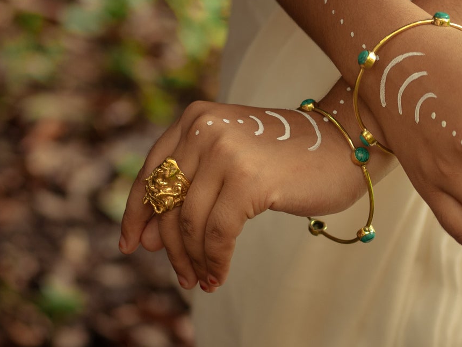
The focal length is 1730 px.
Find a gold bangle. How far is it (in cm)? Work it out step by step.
Pixel: (357, 160)
Endpoints: (314, 100), (353, 243)
Apparent size = √((353 - 314)² + (243 - 100)²) = 148 px
True size ≈ 6.2 cm
Depth = focal length × true size / apparent size = 1730 × 6.2 / 148 = 72.5 cm
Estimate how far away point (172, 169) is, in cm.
69.1
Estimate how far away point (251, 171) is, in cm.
68.2
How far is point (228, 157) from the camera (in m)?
0.68
